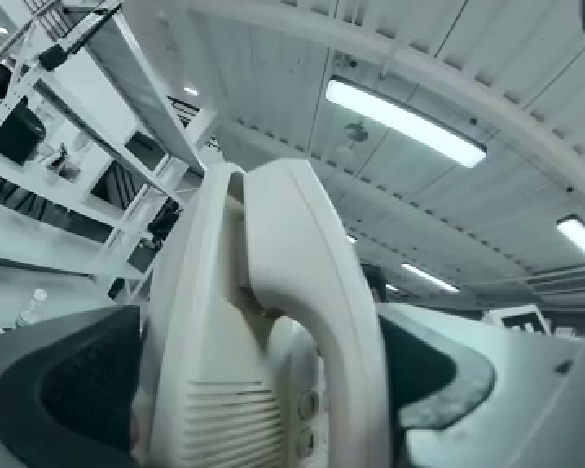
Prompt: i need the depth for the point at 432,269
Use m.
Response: 4.87 meters

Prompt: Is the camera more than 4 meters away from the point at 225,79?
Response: No

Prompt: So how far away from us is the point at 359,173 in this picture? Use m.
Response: 3.06 meters

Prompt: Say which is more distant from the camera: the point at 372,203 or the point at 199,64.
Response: The point at 372,203

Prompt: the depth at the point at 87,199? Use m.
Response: 1.34 meters

